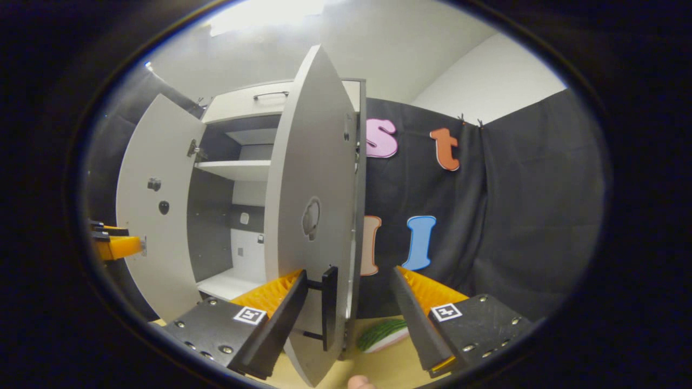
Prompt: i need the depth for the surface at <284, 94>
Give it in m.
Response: About 0.379m from the camera.

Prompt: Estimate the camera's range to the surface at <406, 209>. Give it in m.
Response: I'd estimate 0.792m.

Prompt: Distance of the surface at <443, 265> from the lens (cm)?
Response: It's about 82.0cm away.

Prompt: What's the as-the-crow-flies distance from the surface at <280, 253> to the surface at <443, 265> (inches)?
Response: They're about 39.5in apart.

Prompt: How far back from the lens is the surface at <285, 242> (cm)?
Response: Somewhere near 13.3cm.

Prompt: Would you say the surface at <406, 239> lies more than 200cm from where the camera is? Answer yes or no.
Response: No

